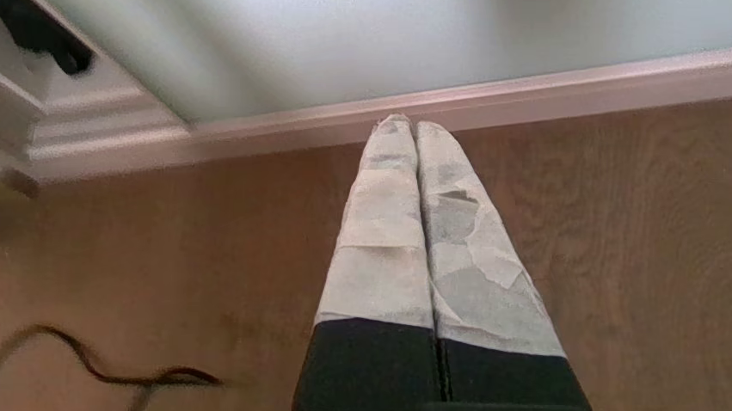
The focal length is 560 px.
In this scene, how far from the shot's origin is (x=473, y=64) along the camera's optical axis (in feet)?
2.28

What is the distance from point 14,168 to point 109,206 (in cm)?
18.6

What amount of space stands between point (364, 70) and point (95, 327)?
0.57 m

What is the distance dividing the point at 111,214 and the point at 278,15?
509mm

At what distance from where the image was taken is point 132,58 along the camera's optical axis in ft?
2.24

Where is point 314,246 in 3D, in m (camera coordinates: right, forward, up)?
(-0.076, 0.809, -0.059)

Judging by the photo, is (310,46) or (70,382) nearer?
(310,46)

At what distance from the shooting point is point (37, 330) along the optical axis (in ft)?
2.87

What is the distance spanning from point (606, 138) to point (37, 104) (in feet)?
3.08

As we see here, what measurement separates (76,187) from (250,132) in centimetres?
37.0

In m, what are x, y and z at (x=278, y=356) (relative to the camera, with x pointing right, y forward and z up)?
(-0.121, 0.764, -0.205)

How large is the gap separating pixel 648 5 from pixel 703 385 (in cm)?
43.9

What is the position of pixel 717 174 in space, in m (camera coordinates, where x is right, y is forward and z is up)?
(0.466, 0.729, 0.042)

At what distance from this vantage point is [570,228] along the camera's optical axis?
0.75 meters

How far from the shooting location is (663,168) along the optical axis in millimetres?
747

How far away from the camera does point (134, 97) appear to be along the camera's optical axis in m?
0.91

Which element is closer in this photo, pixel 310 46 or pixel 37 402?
pixel 310 46

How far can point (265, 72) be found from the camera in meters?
0.71

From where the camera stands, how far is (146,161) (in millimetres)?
922

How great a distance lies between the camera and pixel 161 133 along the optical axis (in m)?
0.87

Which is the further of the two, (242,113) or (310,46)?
(242,113)
